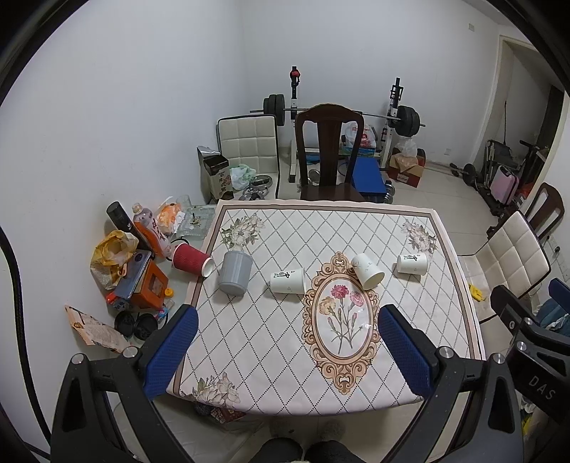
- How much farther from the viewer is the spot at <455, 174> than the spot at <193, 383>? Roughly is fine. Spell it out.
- one hundred eighty-three centimetres
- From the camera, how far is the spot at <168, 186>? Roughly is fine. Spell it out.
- eighty-six centimetres
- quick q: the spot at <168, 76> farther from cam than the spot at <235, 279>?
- yes
